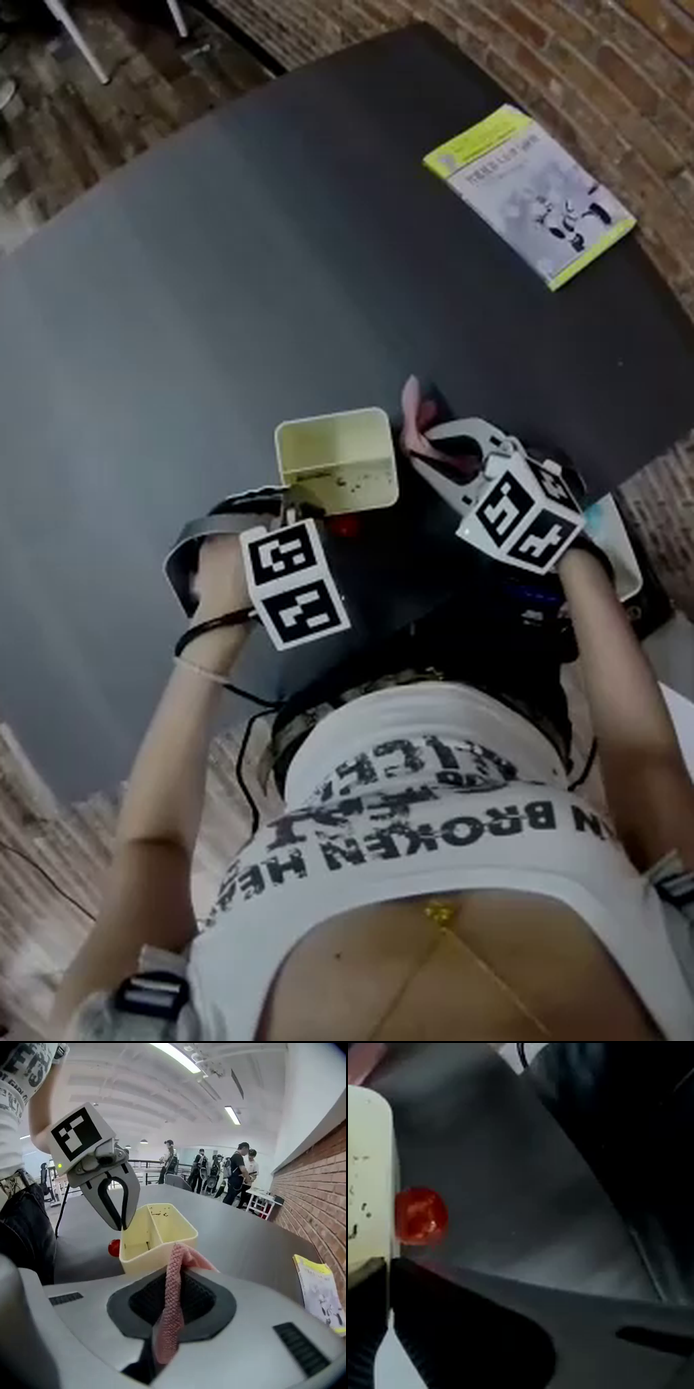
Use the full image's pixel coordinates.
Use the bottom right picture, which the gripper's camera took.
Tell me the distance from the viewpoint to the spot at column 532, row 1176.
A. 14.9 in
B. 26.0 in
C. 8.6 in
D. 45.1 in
C. 8.6 in
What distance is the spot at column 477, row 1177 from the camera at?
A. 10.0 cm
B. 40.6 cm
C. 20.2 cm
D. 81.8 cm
C. 20.2 cm
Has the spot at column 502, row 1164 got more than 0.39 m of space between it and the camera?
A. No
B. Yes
A. No
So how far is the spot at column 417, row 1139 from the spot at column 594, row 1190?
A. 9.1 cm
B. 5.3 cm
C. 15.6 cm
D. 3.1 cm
C. 15.6 cm
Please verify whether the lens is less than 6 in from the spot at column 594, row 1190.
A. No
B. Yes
A. No
